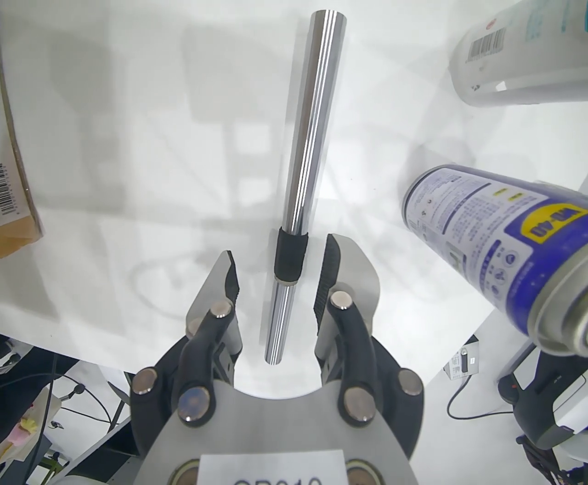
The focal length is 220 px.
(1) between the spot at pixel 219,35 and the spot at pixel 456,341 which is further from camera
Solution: spot at pixel 456,341
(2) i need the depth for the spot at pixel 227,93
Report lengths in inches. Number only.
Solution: 4.5
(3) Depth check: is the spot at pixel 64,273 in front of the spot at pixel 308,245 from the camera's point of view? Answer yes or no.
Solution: No
